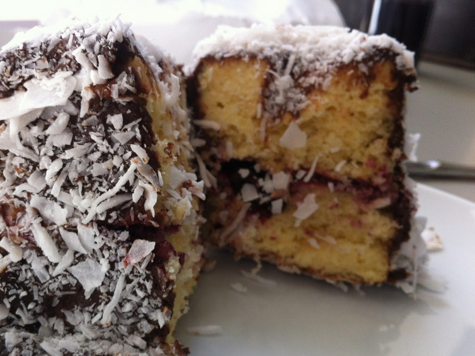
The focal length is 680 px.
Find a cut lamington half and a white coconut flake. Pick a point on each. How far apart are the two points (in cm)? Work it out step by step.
Cut lamington half: at (82, 207), depth: about 12.0 cm
White coconut flake: at (113, 300), depth: about 12.3 cm
Difference in the image plane: about 1.8 cm
Depth difference = 12.3 - 12.0 = 0.3 cm
Total distance = sqrt(difference in the image plane^2 + depth difference^2) = sqrt(1.8^2 + 0.3^2) = 1.8 cm
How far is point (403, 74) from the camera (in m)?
0.146
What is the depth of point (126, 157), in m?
0.119
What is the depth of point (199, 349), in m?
0.140
